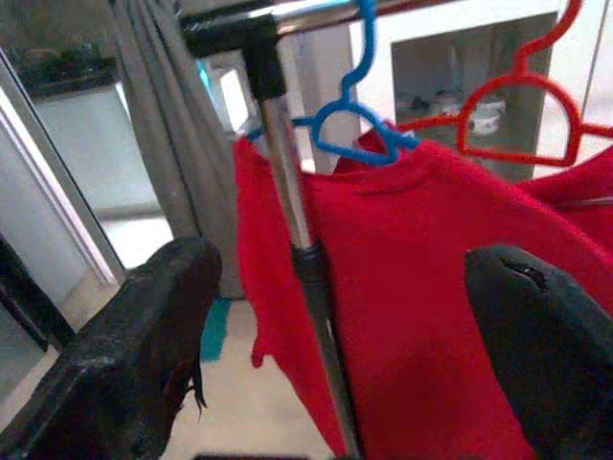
Estimate depth: the spot at pixel x=522, y=370. (in centimetres) Answer in a sentence.
That's 7.7 centimetres.

How far from the camera would you say the spot at pixel x=217, y=51 is in centimetres? Tell me briefly.
Roughly 17.4 centimetres from the viewpoint.

the spot at pixel x=120, y=294 vs the spot at pixel x=198, y=105, which is further away
Answer in a sentence.
That's the spot at pixel x=198, y=105.

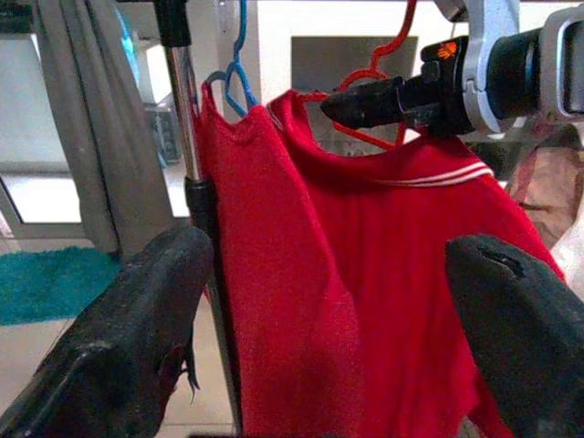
Estimate depth: the spot at pixel x=418, y=209. (in centimetres) Answer in a sentence.
That's 26.3 centimetres.

How far from the camera would you say the spot at pixel x=531, y=172 is in centimetres? Tell me briefly.
Roughly 44.7 centimetres from the viewpoint.

the spot at pixel x=55, y=297 vs the spot at pixel x=561, y=349, which is further away
Answer in a sentence.
That's the spot at pixel x=55, y=297.

